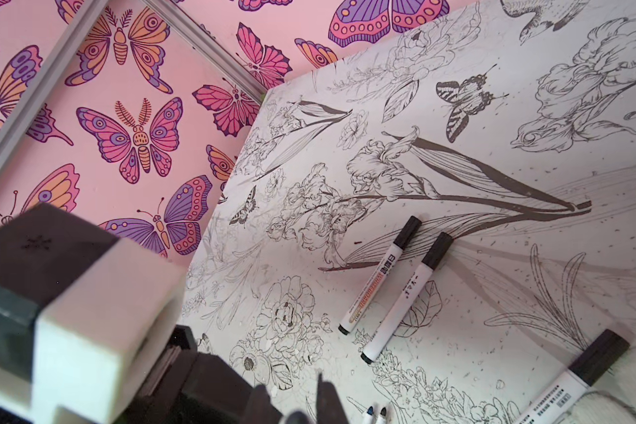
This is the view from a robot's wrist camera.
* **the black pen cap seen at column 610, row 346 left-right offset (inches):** 7.7 right
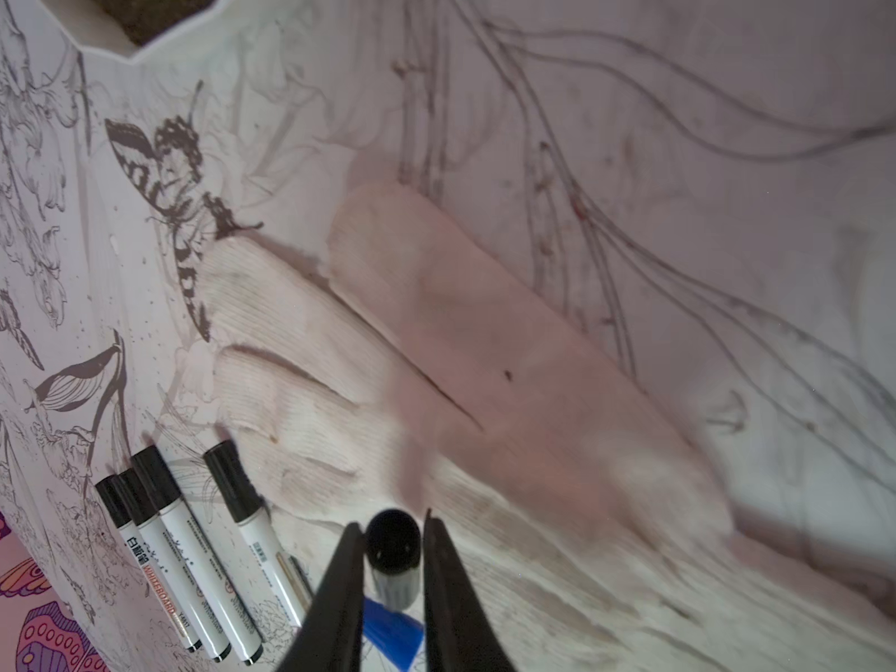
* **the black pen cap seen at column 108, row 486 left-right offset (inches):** 8.1 left
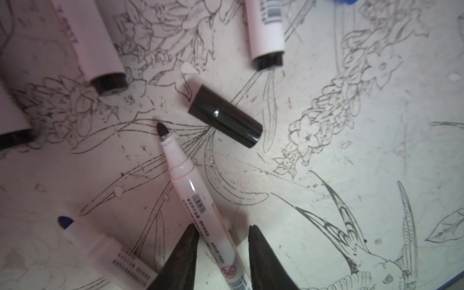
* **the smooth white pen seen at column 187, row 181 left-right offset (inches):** 0.7 left
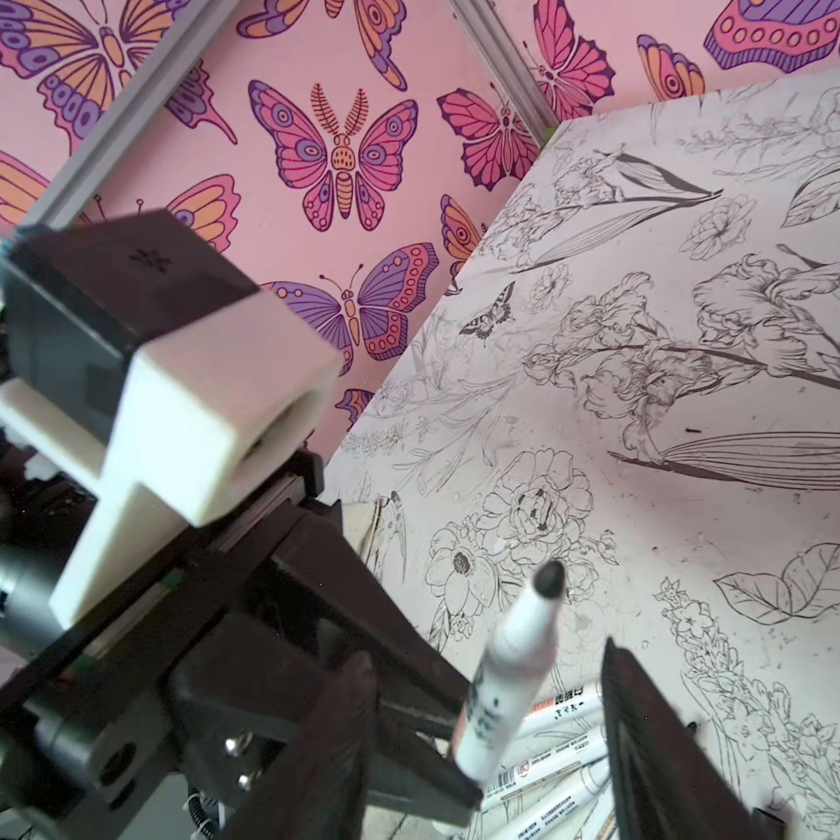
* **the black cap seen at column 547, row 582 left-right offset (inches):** 0.4 right
